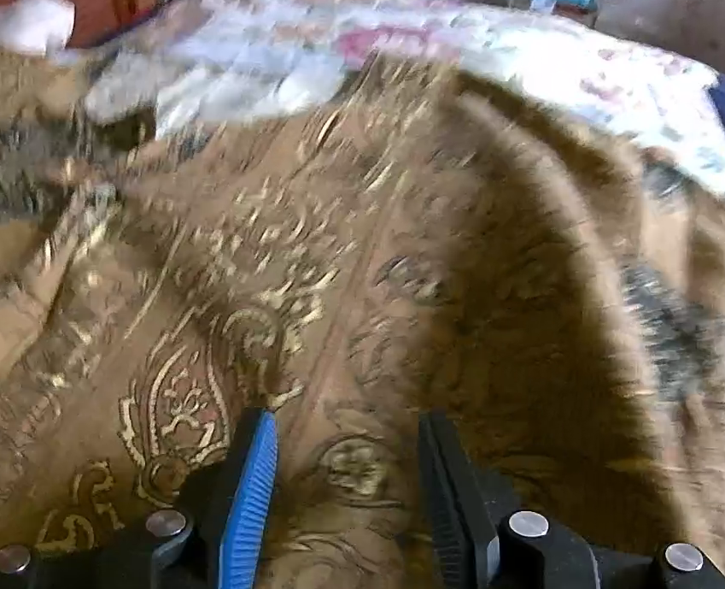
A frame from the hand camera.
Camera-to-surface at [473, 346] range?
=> 16.9 centimeters
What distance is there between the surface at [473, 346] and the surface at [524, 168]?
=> 9.8 centimeters
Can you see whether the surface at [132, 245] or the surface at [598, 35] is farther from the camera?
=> The surface at [598, 35]
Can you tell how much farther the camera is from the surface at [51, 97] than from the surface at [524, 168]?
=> 7.8 centimeters
